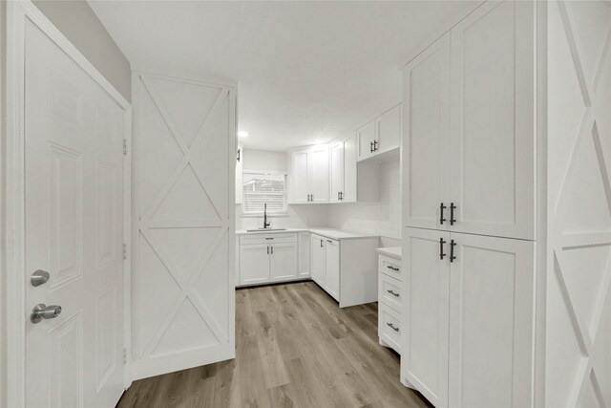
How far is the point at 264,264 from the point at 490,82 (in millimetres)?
3612

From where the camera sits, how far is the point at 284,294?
3656mm

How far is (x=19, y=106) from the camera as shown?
2.79 ft

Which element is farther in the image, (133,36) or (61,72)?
(133,36)

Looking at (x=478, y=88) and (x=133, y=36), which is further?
(x=133, y=36)

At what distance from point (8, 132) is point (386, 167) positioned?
3386mm

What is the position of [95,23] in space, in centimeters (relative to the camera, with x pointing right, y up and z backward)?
(-120, 103, -138)

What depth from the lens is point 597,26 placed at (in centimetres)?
117

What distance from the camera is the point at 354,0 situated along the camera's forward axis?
4.17 ft

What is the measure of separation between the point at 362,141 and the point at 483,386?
2645 mm

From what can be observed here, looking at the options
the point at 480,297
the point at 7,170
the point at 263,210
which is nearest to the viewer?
the point at 7,170

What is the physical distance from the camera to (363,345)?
2.35 metres

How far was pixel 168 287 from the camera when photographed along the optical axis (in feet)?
6.39

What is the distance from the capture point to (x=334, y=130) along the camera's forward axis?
3486 mm

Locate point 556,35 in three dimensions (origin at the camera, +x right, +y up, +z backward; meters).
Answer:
(1.08, 0.73, -1.04)

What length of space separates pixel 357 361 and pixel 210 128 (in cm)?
239

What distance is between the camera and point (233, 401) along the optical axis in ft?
5.50

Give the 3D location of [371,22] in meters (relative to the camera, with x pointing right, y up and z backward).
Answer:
(0.39, 1.08, -1.43)

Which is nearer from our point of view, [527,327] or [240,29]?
[527,327]

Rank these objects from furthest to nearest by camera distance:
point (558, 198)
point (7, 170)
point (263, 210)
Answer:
point (263, 210), point (558, 198), point (7, 170)

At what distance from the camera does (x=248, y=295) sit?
363 cm

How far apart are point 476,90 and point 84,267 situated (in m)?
2.28

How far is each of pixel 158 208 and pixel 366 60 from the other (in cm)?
198
